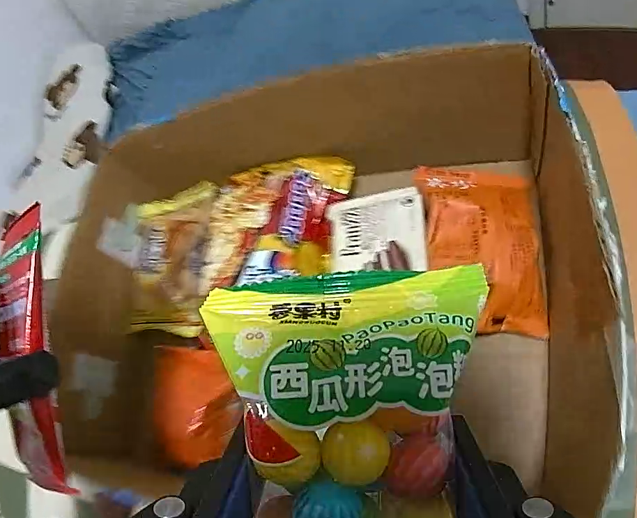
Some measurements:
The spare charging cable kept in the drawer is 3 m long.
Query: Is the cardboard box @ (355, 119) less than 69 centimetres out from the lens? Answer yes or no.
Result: Yes.
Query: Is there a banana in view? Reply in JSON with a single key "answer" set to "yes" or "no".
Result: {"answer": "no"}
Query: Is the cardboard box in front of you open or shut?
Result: The cardboard box is open at the top.
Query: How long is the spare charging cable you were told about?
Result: 3 m long.
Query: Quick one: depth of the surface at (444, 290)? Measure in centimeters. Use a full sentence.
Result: The range from the camera to the surface at (444, 290) is 8.3 centimetres.
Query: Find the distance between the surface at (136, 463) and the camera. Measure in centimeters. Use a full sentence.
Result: The range from the camera to the surface at (136, 463) is 31.6 centimetres.
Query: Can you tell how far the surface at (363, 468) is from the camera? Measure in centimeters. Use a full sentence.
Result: From where the picture was taken, the surface at (363, 468) is about 8.8 centimetres away.
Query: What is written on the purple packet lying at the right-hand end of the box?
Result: The packet at the right-hand end of the box is orange, not purple, and its writing is too blurry to read.
